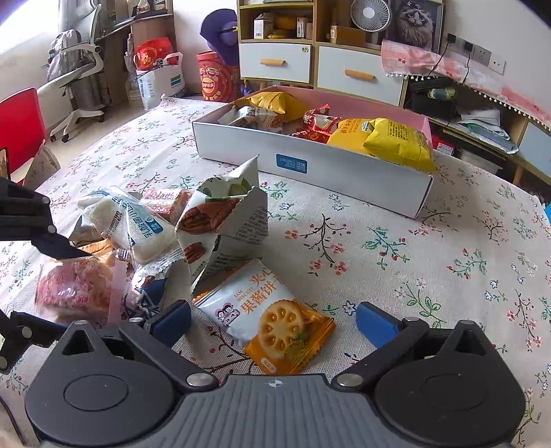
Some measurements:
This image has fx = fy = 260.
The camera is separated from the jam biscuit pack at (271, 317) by 136 mm.
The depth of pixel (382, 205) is 216 mm.
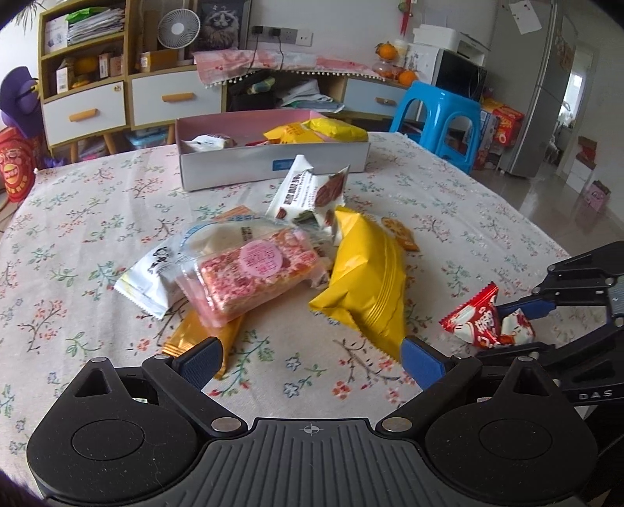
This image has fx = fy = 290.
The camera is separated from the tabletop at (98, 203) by 280 mm.
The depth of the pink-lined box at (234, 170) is 317 mm.
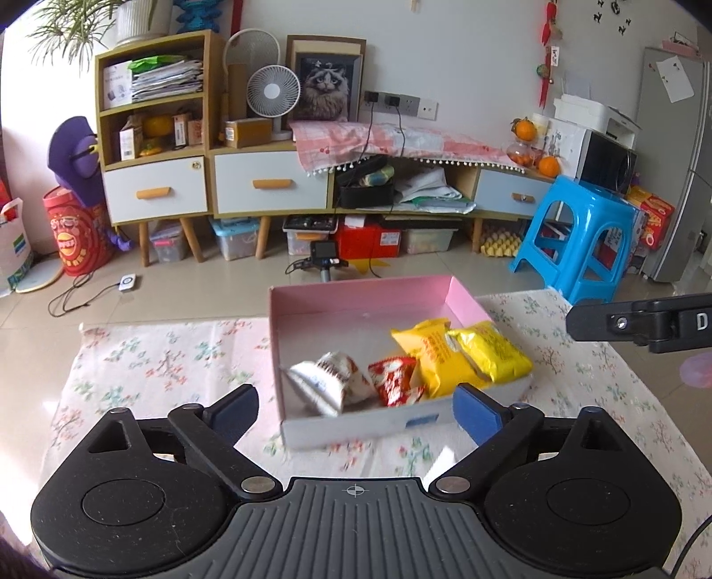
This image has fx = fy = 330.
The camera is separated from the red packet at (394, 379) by 309 mm.
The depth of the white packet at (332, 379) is 286 mm.
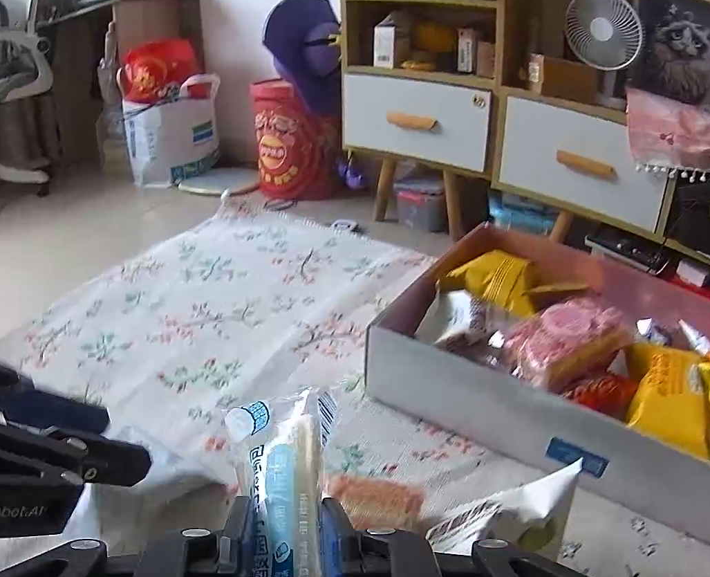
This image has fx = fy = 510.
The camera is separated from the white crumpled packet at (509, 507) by 166 mm.
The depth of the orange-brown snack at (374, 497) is 205 mm.
